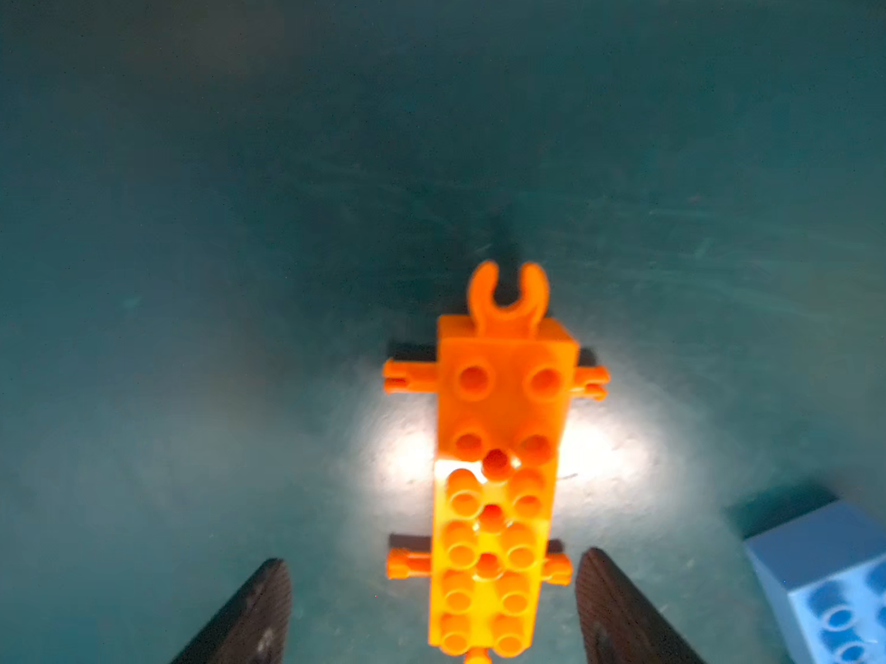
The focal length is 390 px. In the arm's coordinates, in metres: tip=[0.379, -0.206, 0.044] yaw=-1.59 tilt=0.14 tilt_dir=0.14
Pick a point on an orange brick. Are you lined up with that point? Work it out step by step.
Orange brick: pixel (499, 448)
Going straight down, the gripper lands at: (422, 481)
Gap right in the image ≈ 0.020 m
Gap up in the image ≈ 0.024 m
Image right, in the arm's axes = (cos(yaw), sin(yaw)) = (cos(-1.59), sin(-1.59)) = (-0.019, -1.000)
Image up, in the arm's axes = (-sin(yaw), cos(yaw)) = (1.000, -0.019)
Move = gap right × image right + gap up × image up = 0.020 × (-0.019, -1.000) + 0.024 × (1.000, -0.019) = (0.024, -0.020) m
New position = tip + move = (0.379, -0.206) + (0.024, -0.020) = (0.403, -0.226) m
Length of the move = √(0.024² + (-0.020)²) = 0.031 m
Lined up (within 0.02 m)? 0.031 ≥ 0.02, so no
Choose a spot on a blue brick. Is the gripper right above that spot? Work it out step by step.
Blue brick: pixel (844, 594)
Going straight down, the gripper lands at: (422, 481)
Gap right in the image ≈ 0.123 m
Gap up in the image ≈ -0.021 m
Image right, in the arm's axes = (cos(yaw), sin(yaw)) = (cos(-1.59), sin(-1.59)) = (-0.019, -1.000)
Image up, in the arm's axes = (-sin(yaw), cos(yaw)) = (1.000, -0.019)
Move = gap right × image right + gap up × image up = 0.123 × (-0.019, -1.000) + (-0.021) × (1.000, -0.019) = (-0.023, -0.123) m
New position = tip + move = (0.379, -0.206) + (-0.023, -0.123) = (0.356, -0.329) m
Length of the move = √((-0.023)² + (-0.123)²) = 0.125 m
Lined up (within 0.02 m)? 0.125 ≥ 0.02, so no
